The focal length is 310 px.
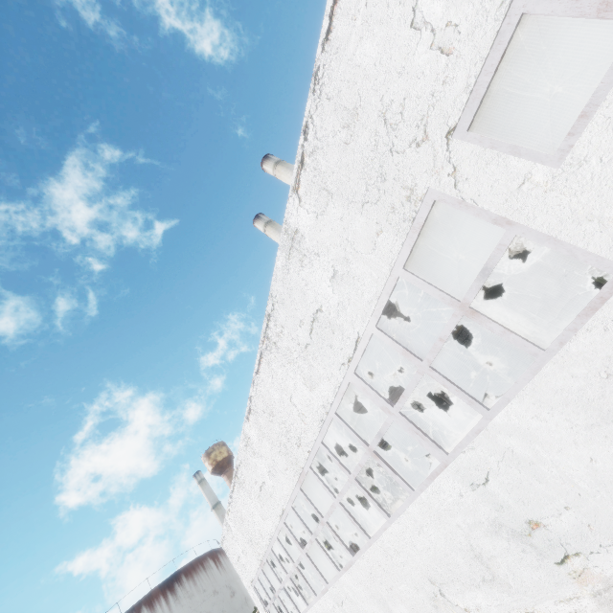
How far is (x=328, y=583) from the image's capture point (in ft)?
32.6

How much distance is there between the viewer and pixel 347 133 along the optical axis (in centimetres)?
515

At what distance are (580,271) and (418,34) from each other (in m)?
9.45

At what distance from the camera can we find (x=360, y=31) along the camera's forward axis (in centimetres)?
455

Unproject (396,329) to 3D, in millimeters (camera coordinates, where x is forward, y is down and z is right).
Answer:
(14508, 1111, 4239)

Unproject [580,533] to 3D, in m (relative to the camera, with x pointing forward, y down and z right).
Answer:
(4.25, 3.15, 3.80)

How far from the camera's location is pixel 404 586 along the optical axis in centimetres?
718

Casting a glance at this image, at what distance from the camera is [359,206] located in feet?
17.6

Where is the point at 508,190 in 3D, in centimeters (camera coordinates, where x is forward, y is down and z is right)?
(380, -144, 250)

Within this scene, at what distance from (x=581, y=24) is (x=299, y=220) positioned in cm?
1161

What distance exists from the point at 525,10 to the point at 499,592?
8.58 meters

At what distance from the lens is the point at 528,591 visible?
502 cm

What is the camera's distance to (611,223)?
3.25 metres

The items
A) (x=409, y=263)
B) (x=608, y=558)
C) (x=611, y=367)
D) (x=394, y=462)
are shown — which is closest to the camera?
(x=611, y=367)

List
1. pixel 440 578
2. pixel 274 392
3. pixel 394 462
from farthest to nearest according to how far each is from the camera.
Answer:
pixel 394 462 → pixel 274 392 → pixel 440 578

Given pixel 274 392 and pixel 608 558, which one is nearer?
pixel 608 558

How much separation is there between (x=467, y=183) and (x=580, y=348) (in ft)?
8.12

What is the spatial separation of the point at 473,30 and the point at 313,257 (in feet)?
13.2

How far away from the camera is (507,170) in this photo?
3.76 metres

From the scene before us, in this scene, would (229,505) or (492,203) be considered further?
(229,505)

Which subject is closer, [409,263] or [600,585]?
[600,585]

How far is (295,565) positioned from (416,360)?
10641 mm

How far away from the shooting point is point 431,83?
409 centimetres
